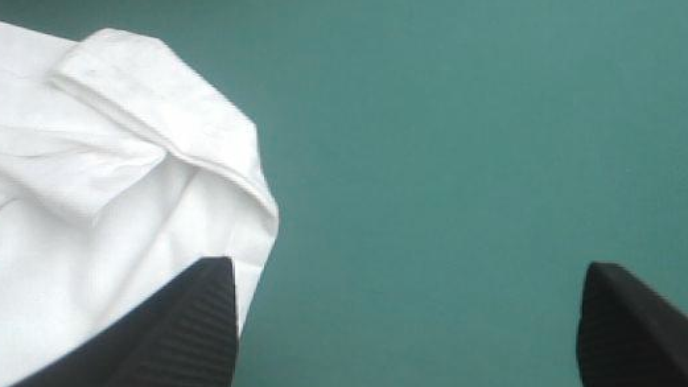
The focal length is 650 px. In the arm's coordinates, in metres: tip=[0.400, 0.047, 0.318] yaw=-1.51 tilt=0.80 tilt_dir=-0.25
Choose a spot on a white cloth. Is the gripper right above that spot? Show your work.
White cloth: at (120, 165)
Going straight down, the gripper lands at: (256, 366)
Offset right in the picture ~ -0.080 m
Offset up in the picture ~ 0.092 m
Picture right, in the arm's axes = (cos(yaw), sin(yaw)) = (cos(-1.51), sin(-1.51)) = (0.061, -0.998)
Picture up, in the arm's axes = (-sin(yaw), cos(yaw)) = (0.998, 0.061)
Move = offset right * picture right + offset up * picture up = -0.080 * (0.061, -0.998) + 0.092 * (0.998, 0.061) = (0.087, 0.085) m
Goal = tip + move = (0.400, 0.047) + (0.087, 0.085) = (0.487, 0.132) m
Length of the move = sqrt(0.087**2 + 0.085**2) = 0.122 m
Lined up (within 0.02 m)? 0.122 >= 0.02, so no
